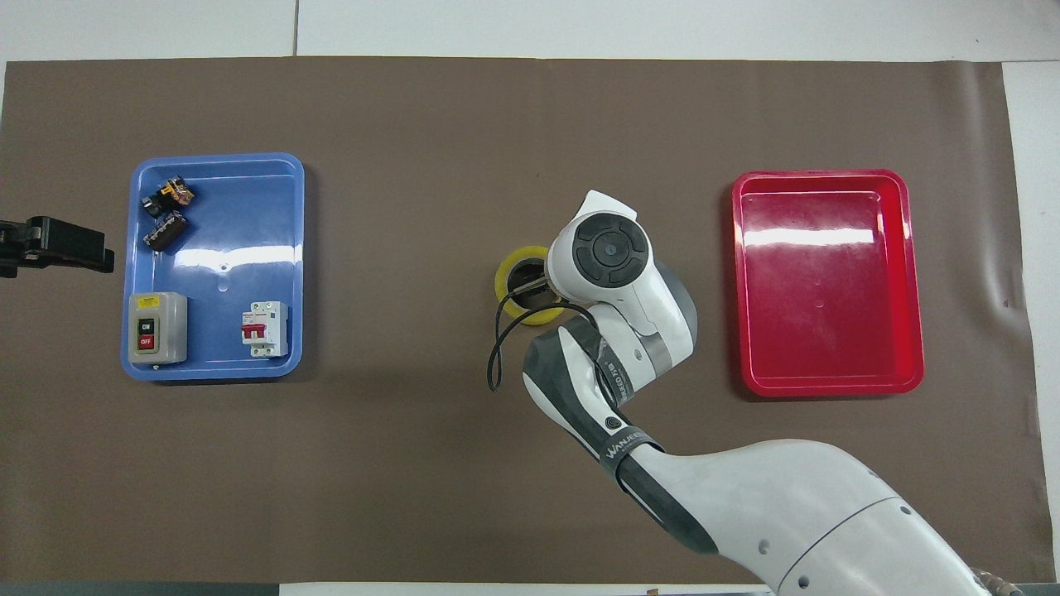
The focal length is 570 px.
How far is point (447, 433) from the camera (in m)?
0.839
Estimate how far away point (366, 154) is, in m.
0.883
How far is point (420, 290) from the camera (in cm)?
85.9
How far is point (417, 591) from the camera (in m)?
0.815
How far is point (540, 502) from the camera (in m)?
0.822
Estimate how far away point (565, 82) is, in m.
0.891
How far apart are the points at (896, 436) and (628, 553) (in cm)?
43.3
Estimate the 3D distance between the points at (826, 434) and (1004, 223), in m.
0.436
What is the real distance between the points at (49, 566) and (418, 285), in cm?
65.7
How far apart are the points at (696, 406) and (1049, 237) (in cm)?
60.2
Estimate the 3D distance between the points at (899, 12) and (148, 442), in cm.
134.2
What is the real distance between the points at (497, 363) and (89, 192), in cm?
68.8
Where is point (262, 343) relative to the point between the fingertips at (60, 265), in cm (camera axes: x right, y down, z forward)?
6.5, 9.4, 25.9
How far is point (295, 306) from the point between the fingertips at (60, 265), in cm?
32.7
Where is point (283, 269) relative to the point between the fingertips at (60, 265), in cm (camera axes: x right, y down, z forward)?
6.6, -1.3, 32.4
